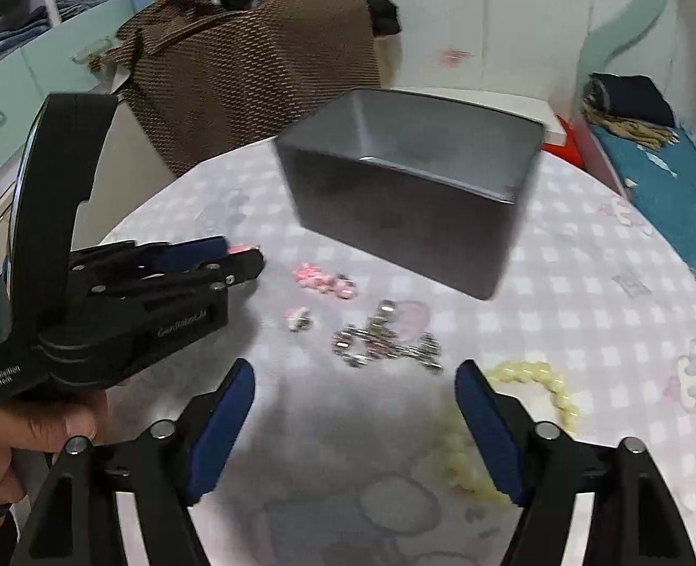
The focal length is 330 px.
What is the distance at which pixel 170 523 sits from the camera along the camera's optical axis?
1.63 inches

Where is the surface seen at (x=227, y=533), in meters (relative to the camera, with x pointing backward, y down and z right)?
(-0.115, 0.118, -0.057)

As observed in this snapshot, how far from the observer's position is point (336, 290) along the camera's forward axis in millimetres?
192

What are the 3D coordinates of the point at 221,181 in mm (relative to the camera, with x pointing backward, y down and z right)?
(-294, -98, -123)

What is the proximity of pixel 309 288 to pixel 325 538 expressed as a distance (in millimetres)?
138

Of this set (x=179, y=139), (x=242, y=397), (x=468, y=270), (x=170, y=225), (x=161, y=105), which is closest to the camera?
(x=242, y=397)

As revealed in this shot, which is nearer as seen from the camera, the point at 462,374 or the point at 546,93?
the point at 462,374

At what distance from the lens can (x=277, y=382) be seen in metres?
0.163

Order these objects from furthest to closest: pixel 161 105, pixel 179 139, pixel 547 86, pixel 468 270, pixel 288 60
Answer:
pixel 547 86 > pixel 179 139 > pixel 161 105 > pixel 288 60 > pixel 468 270

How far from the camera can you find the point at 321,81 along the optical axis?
0.634m

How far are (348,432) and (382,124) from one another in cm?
21.2

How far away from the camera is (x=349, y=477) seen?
5.05 inches

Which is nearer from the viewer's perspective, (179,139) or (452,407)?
(452,407)

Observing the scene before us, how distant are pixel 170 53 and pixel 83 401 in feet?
2.485

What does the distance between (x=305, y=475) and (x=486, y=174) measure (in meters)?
0.217

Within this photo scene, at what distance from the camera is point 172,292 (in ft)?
0.415

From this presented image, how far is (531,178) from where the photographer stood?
14.0 cm

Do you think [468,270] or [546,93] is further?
[546,93]

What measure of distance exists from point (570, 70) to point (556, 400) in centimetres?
132.5

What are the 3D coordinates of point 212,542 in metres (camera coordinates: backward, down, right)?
(-0.112, 0.125, -0.066)

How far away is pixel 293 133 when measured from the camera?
19.0 cm

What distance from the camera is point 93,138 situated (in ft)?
0.278

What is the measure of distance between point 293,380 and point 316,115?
166 millimetres
